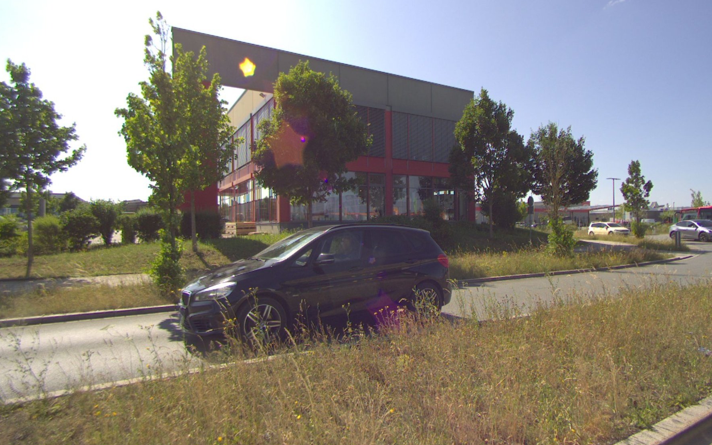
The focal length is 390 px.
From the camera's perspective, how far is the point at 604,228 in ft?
126

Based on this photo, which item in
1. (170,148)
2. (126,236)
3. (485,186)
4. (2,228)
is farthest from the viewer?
(485,186)

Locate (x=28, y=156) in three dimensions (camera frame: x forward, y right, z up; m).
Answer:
(13.89, -11.67, 2.26)

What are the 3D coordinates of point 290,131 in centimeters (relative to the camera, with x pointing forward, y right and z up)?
(1602, -268, 358)

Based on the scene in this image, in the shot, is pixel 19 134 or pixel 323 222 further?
pixel 323 222

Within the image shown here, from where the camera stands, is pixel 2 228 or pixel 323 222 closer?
pixel 2 228

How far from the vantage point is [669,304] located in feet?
19.7

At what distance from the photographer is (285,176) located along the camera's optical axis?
17.3m

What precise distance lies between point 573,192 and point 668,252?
9.04 m

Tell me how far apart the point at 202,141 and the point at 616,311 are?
45.0ft

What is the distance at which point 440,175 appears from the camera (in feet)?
104

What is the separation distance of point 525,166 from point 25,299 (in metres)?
29.9

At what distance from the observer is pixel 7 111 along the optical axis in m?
12.4

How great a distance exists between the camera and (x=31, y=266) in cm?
1231

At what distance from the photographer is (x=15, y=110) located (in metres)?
12.1

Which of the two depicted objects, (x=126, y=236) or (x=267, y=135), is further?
(x=126, y=236)

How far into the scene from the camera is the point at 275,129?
52.2ft

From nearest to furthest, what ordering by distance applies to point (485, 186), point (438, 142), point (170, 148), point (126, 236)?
point (170, 148)
point (126, 236)
point (485, 186)
point (438, 142)

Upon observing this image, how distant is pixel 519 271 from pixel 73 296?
1252 centimetres

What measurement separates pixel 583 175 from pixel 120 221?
94.6ft

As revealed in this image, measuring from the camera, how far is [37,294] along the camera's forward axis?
841cm

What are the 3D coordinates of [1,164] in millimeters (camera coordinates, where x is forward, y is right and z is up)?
(12548, -11415, 1785)

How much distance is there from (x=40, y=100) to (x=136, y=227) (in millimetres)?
7698
